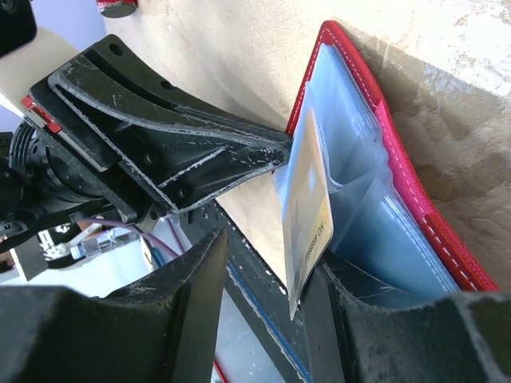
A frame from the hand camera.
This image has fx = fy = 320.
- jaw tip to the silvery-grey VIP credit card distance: 4.1cm
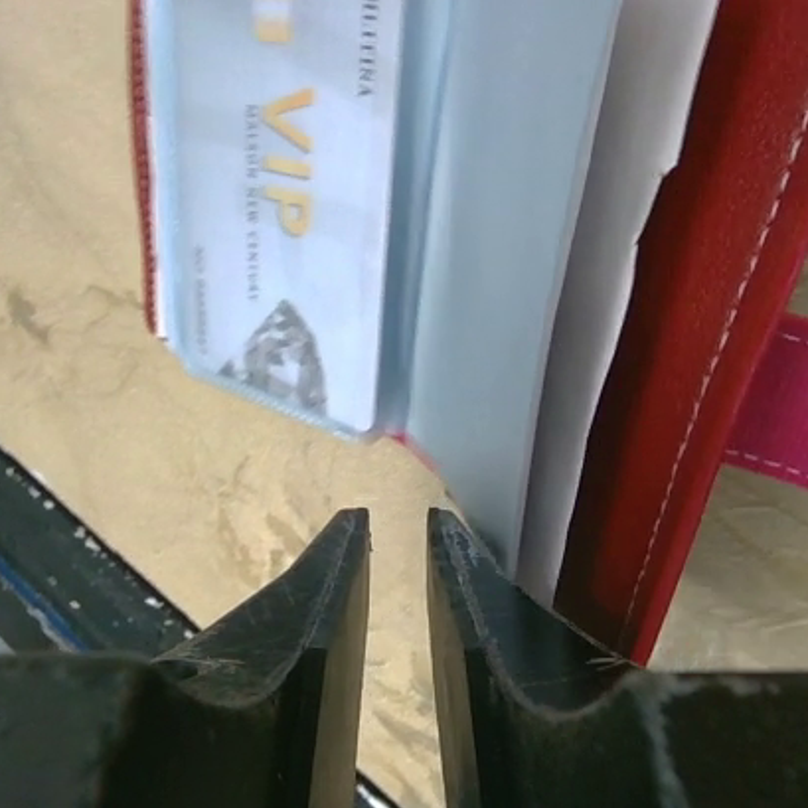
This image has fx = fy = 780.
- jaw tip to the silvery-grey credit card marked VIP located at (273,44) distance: 9.0cm
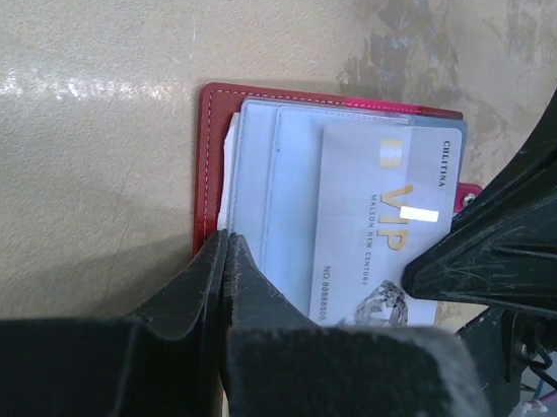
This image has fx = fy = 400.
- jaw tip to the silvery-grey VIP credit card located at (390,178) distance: 6.7cm
